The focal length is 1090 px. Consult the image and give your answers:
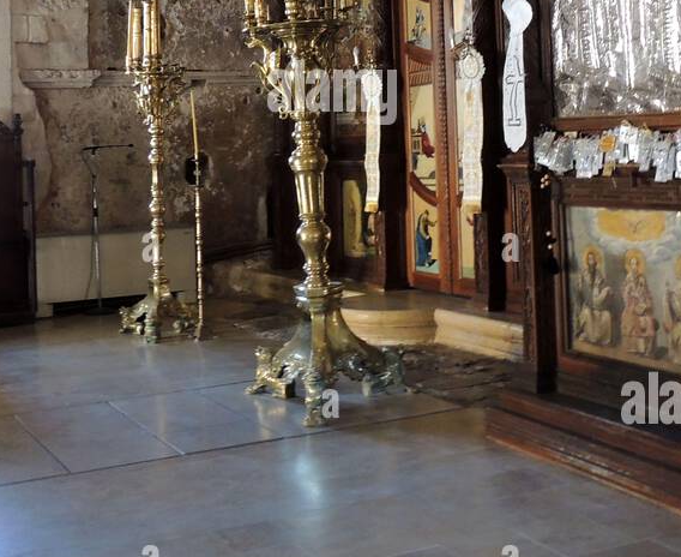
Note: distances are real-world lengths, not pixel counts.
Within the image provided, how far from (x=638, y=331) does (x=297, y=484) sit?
1456mm

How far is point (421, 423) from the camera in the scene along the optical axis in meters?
5.18

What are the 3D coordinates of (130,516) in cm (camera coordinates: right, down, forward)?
(-74, 82, 395)

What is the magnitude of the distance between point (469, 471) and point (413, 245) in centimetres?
416

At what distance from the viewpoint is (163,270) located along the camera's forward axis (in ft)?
26.8

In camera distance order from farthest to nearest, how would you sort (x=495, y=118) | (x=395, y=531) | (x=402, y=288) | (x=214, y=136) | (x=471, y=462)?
(x=214, y=136), (x=402, y=288), (x=495, y=118), (x=471, y=462), (x=395, y=531)

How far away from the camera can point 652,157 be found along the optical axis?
407cm

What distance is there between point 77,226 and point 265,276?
5.50ft

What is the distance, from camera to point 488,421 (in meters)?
4.87

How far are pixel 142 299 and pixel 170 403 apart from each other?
3.72 metres

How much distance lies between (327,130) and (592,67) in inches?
189

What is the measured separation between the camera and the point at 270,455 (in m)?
4.69

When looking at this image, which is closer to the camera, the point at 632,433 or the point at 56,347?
the point at 632,433

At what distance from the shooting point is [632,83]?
4.27 metres

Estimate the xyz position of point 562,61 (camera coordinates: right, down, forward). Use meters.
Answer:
(0.94, -0.92, 4.57)

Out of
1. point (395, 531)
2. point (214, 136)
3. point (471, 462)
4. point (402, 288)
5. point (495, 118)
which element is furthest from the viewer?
point (214, 136)

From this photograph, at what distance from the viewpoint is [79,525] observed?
12.7ft

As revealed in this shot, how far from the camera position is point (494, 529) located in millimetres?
3701

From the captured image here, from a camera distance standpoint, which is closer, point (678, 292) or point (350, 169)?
point (678, 292)

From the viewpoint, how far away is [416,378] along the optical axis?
6.21 metres

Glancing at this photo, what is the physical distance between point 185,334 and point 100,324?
1.13 metres

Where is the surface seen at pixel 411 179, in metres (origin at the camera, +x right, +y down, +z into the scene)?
(0.54, -0.76, 8.33)

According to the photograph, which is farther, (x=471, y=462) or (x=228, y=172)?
(x=228, y=172)
